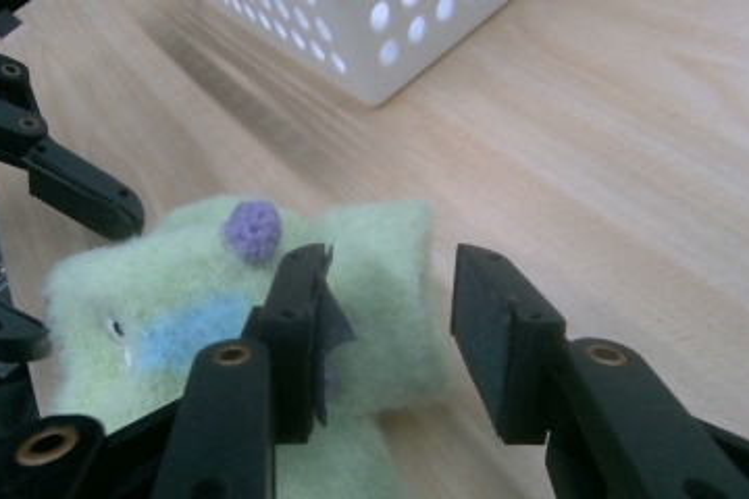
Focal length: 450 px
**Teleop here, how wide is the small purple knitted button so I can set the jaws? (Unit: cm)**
1.2 cm.

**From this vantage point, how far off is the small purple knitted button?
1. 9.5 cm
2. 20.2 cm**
1. 9.5 cm

